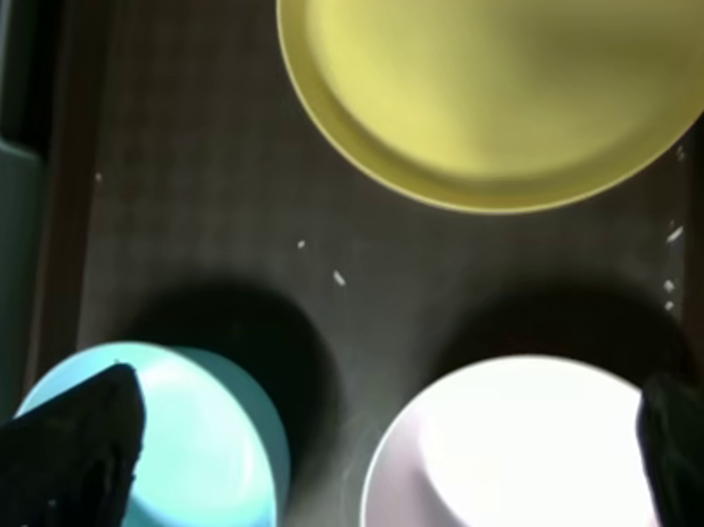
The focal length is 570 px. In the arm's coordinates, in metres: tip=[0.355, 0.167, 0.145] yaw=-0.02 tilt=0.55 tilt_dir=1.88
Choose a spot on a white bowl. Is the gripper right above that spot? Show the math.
White bowl: at (506, 450)
Going straight down, the gripper lands at: (454, 322)
Offset right in the picture ~ 0.021 m
Offset up in the picture ~ -0.052 m
Picture right, in the arm's axes = (cos(yaw), sin(yaw)) = (cos(-0.02), sin(-0.02)) = (1.000, -0.020)
Picture up, in the arm's axes = (-sin(yaw), cos(yaw)) = (0.020, 1.000)
Move = offset right * picture right + offset up * picture up = 0.021 * (1.000, -0.020) + (-0.052) * (0.020, 1.000) = (0.020, -0.052) m
Target = tip + move = (0.355, 0.167) + (0.020, -0.052) = (0.375, 0.115) m
Length of the move = sqrt(0.020**2 + (-0.052)**2) = 0.056 m
Lined up (within 0.02 m)? 0.056 >= 0.02, so no
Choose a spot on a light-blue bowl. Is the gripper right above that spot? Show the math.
Light-blue bowl: at (211, 482)
Going straight down, the gripper lands at: (454, 322)
Offset right in the picture ~ -0.112 m
Offset up in the picture ~ -0.074 m
Picture right, in the arm's axes = (cos(yaw), sin(yaw)) = (cos(-0.02), sin(-0.02)) = (1.000, -0.020)
Picture up, in the arm's axes = (-sin(yaw), cos(yaw)) = (0.020, 1.000)
Move = offset right * picture right + offset up * picture up = -0.112 * (1.000, -0.020) + (-0.074) * (0.020, 1.000) = (-0.113, -0.072) m
Target = tip + move = (0.355, 0.167) + (-0.113, -0.072) = (0.242, 0.095) m
Length of the move = sqrt((-0.113)**2 + (-0.072)**2) = 0.134 m
Lined up (within 0.02 m)? 0.134 >= 0.02, so no
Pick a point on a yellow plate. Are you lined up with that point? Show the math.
Yellow plate: at (512, 27)
Going straight down, the gripper lands at: (454, 322)
Offset right in the picture ~ 0.026 m
Offset up in the picture ~ 0.125 m
Picture right, in the arm's axes = (cos(yaw), sin(yaw)) = (cos(-0.02), sin(-0.02)) = (1.000, -0.020)
Picture up, in the arm's axes = (-sin(yaw), cos(yaw)) = (0.020, 1.000)
Move = offset right * picture right + offset up * picture up = 0.026 * (1.000, -0.020) + 0.125 * (0.020, 1.000) = (0.028, 0.124) m
Target = tip + move = (0.355, 0.167) + (0.028, 0.124) = (0.383, 0.291) m
Length of the move = sqrt(0.028**2 + 0.124**2) = 0.127 m
Lined up (within 0.02 m)? 0.127 >= 0.02, so no
